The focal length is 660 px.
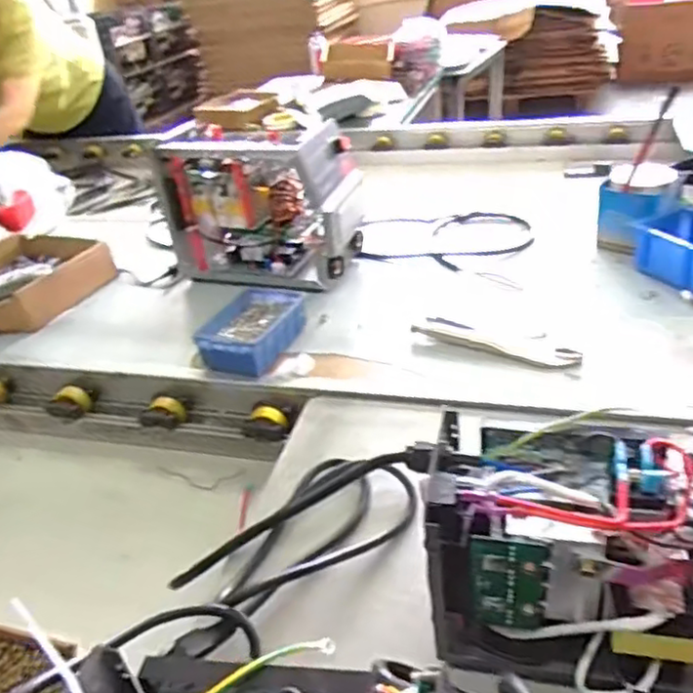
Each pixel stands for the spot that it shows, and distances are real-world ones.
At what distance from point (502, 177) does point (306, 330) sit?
803 millimetres

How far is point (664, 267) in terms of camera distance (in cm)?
91.9

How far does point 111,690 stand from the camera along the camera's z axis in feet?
1.24

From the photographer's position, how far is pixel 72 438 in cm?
90.2

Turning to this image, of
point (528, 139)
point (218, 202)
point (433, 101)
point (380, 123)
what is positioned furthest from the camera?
point (433, 101)

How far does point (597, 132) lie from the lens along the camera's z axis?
1604 millimetres

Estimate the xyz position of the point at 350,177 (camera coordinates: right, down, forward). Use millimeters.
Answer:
(7, -259, 1012)

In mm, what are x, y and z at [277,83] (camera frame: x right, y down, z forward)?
(-226, -864, 2172)

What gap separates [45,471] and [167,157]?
482 mm

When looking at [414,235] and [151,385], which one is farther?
[414,235]

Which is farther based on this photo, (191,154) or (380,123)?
(380,123)

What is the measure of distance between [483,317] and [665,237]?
275 millimetres

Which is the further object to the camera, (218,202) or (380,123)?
(380,123)

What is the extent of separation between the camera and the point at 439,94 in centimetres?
232.7

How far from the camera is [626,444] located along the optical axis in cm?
45.5

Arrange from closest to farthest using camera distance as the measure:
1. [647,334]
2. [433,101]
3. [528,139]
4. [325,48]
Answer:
1. [647,334]
2. [528,139]
3. [325,48]
4. [433,101]

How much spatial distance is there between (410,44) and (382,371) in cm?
166.1

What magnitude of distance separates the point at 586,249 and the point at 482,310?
0.25 metres

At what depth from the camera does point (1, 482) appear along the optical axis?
86.0cm

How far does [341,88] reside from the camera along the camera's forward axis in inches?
74.83

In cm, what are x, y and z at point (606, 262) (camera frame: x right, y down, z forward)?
(39.5, -12.8, 100.5)

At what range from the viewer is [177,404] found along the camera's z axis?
2.877ft

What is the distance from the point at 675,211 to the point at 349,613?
755mm
